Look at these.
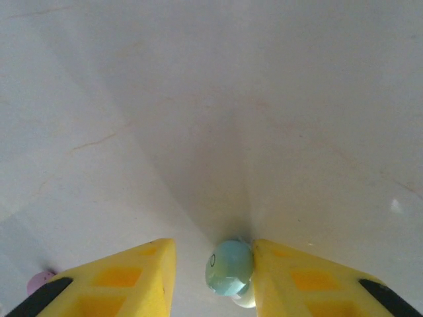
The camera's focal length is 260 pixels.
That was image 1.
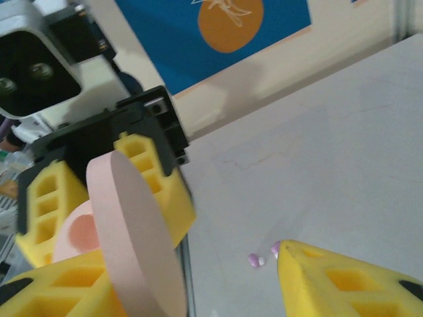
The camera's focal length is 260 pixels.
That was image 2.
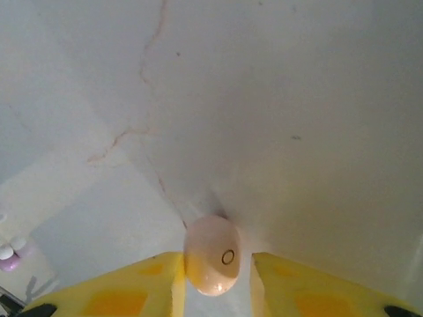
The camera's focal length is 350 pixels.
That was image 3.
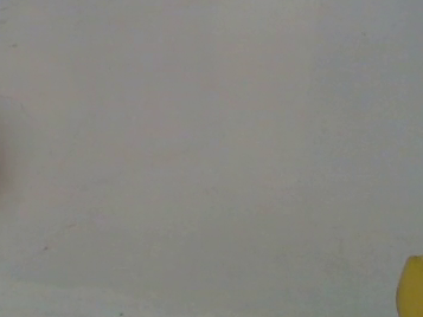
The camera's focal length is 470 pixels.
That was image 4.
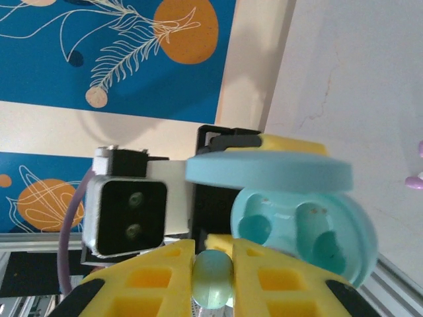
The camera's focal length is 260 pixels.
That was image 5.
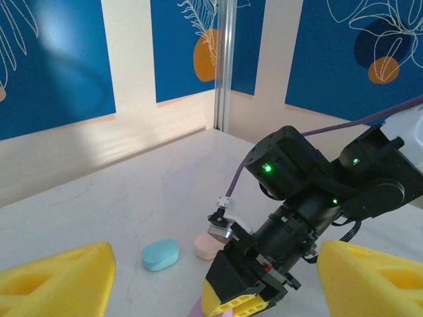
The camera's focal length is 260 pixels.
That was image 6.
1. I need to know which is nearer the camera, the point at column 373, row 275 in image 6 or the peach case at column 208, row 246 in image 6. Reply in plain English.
I'd say the point at column 373, row 275 in image 6.
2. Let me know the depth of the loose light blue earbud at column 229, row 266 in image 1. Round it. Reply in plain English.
0.08 m or so.
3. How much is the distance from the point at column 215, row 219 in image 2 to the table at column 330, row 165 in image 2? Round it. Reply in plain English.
Somewhere around 0.24 m.
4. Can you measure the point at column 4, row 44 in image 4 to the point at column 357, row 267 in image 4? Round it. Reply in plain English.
0.20 m
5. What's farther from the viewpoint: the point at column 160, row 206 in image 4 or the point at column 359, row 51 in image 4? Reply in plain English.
That's the point at column 359, row 51 in image 4.
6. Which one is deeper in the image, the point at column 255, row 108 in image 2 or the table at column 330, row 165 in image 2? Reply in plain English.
The point at column 255, row 108 in image 2 lies farther out.
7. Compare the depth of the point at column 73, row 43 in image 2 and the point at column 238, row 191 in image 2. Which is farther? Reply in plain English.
I'd go with the point at column 238, row 191 in image 2.
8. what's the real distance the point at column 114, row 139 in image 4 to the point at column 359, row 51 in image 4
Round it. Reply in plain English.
Estimated: 0.11 m.
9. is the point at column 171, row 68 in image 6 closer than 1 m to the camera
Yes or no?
Yes
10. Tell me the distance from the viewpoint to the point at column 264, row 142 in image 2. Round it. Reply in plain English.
It's about 0.62 m away.
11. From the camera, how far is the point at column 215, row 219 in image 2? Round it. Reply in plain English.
Roughly 0.52 m from the viewpoint.
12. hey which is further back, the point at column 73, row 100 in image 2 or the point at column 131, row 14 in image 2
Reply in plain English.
That would be the point at column 131, row 14 in image 2.
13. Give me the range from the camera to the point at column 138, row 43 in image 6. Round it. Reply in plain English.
Approximately 0.63 m.
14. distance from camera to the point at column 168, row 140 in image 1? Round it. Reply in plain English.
It's roughly 0.09 m from the lens.
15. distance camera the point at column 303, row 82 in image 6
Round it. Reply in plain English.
It's about 0.73 m away.
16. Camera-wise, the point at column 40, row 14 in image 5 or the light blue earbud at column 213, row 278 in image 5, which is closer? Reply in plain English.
The light blue earbud at column 213, row 278 in image 5, I think.
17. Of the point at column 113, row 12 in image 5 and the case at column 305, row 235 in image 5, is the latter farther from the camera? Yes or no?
No
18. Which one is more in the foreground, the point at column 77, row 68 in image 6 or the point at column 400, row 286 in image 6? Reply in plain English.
The point at column 400, row 286 in image 6, it seems.
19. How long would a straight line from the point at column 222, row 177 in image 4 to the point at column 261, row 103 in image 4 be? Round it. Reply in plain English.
Roughly 0.04 m.
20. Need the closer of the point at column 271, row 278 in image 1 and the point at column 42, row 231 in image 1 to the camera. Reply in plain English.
That would be the point at column 271, row 278 in image 1.
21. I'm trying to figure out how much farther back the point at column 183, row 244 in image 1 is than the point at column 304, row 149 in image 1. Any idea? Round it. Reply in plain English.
The point at column 183, row 244 in image 1 is 0.03 m farther back.
